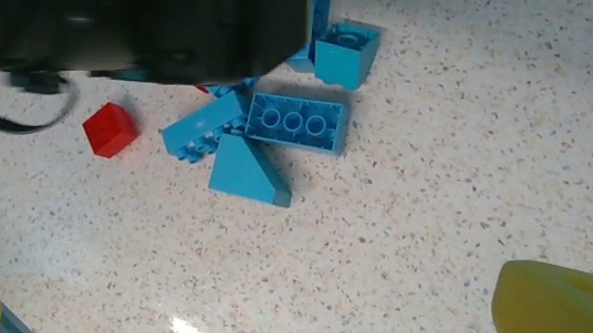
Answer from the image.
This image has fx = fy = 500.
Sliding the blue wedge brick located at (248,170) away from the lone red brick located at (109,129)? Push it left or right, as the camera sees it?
Right.
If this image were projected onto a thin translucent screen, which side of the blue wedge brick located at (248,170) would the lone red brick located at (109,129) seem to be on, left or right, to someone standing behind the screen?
Right.
